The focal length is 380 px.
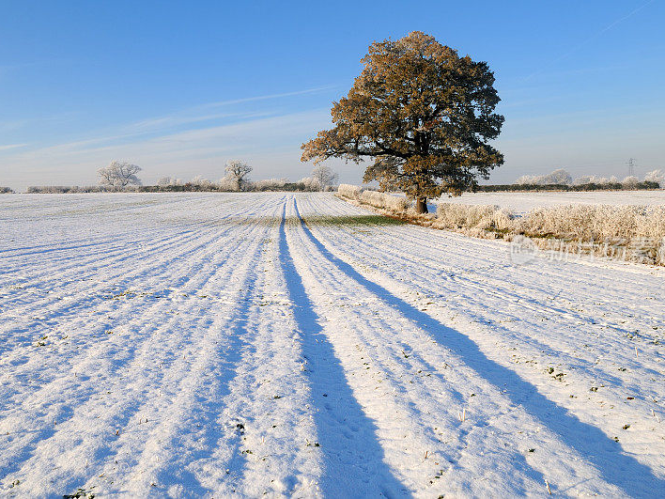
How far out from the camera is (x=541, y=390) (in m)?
3.71

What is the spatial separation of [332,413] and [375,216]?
82.0 ft

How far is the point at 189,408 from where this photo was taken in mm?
3465

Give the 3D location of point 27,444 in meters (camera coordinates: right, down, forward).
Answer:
(-2.29, 1.47, 2.94)

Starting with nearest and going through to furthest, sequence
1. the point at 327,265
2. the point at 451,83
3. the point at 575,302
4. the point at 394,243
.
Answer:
1. the point at 575,302
2. the point at 327,265
3. the point at 394,243
4. the point at 451,83

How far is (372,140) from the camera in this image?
75.6 ft

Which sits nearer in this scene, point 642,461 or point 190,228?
point 642,461

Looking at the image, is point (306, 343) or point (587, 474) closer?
point (587, 474)

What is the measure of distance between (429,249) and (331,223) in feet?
38.4

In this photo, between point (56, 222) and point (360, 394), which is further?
point (56, 222)

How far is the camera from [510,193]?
6529cm

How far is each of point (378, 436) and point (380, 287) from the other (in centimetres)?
513

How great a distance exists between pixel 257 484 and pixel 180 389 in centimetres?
159

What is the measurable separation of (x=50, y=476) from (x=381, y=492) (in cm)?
222

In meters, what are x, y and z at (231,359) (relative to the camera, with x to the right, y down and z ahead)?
(-1.19, 1.30, 4.55)

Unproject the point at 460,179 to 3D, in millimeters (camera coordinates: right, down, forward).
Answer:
(7630, -4129, 22467)

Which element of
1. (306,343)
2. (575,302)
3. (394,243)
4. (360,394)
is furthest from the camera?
(394,243)

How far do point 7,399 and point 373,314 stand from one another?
4.49 m

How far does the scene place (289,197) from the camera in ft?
213

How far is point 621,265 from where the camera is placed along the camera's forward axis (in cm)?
959

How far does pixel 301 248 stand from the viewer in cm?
1426

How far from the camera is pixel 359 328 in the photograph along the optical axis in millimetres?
5565

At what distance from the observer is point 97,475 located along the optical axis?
2.61 meters
